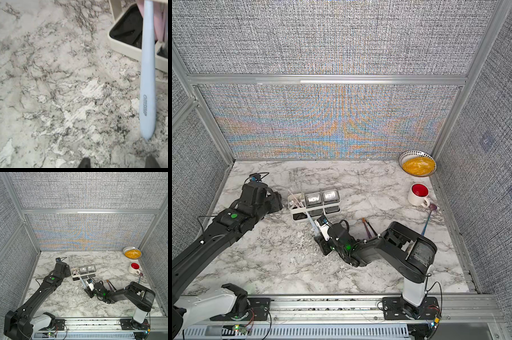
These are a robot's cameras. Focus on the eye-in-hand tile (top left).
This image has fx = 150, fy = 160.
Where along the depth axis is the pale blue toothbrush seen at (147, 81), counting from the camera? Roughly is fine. 117 mm
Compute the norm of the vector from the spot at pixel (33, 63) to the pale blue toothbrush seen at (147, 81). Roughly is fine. 193 mm
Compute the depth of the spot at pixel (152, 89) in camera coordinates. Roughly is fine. 117 mm
